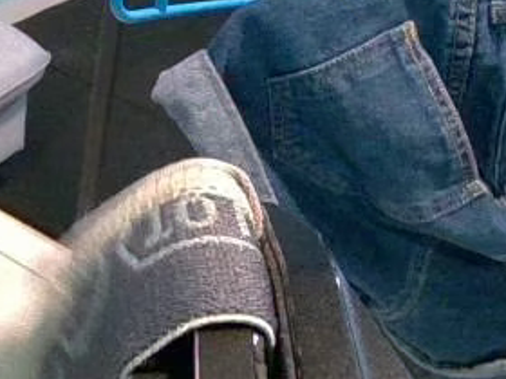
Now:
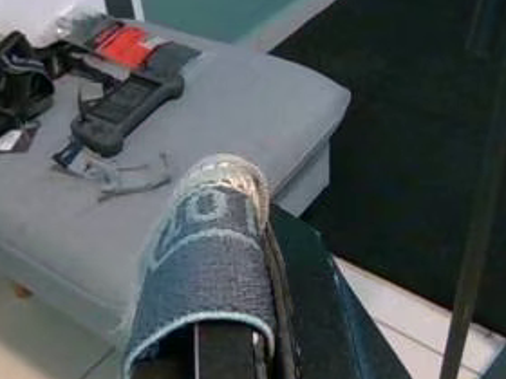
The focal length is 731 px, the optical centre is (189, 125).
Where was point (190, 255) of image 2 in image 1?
on the gripper
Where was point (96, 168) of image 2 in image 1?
out of view
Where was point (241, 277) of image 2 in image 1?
on the gripper
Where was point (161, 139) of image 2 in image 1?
out of view
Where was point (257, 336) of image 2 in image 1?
on the gripper
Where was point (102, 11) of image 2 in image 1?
out of view
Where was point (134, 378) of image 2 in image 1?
on the gripper
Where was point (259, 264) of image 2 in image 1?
on the gripper
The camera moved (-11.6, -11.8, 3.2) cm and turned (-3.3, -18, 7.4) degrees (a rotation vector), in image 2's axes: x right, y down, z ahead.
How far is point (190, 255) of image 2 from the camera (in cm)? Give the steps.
Same point in image 1: it moves with the camera, so can't triangulate
Depth ≈ 8.0 cm
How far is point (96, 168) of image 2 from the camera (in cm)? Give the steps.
Same point in image 1: out of view, so can't triangulate
Depth ≈ 96.1 cm
